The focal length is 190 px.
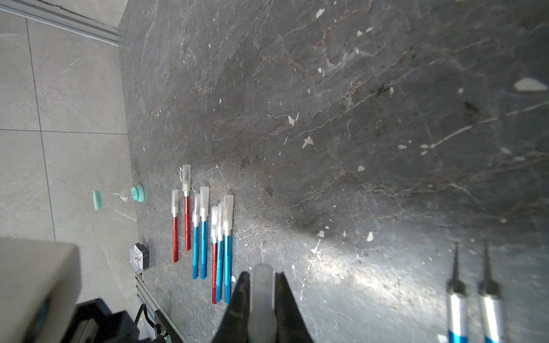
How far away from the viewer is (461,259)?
106mm

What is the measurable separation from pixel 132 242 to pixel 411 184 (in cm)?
77.1

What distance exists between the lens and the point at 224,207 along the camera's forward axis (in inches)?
9.31

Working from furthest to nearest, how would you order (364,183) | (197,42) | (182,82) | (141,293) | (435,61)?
(141,293) → (182,82) → (197,42) → (364,183) → (435,61)

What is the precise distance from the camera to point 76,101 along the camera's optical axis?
1.777ft

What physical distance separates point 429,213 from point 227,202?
7.43 inches

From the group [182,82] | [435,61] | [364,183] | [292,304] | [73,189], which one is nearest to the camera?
[292,304]

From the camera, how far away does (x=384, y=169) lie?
126 mm

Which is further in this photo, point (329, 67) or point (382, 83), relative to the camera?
point (329, 67)

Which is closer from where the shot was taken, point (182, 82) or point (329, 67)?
point (329, 67)

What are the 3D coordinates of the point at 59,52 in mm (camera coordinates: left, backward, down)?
(552, -516, -301)

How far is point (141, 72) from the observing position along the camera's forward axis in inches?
17.02

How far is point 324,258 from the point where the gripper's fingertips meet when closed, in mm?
85

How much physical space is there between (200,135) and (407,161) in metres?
0.248

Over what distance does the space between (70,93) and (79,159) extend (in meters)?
0.170

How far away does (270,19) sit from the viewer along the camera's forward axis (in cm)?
17.8

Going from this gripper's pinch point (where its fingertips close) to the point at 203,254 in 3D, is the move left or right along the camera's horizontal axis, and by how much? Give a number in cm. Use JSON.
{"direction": "left", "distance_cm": 9.3}

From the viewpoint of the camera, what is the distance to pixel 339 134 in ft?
0.474

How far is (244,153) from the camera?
219 mm

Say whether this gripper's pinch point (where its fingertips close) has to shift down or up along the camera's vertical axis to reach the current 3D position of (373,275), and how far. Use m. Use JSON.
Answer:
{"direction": "down", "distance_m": 0.018}

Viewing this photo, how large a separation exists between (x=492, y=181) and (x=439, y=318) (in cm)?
7.9

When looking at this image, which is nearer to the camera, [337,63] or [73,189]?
[337,63]

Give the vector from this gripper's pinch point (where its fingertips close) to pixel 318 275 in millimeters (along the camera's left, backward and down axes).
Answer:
(-47, -72, 33)

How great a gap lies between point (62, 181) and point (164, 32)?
49.3 cm

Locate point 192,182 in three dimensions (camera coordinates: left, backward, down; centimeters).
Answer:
(11.7, -31.1, 1.6)

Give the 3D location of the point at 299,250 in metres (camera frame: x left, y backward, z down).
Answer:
(-0.033, -0.178, 0.068)

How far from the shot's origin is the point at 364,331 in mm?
144
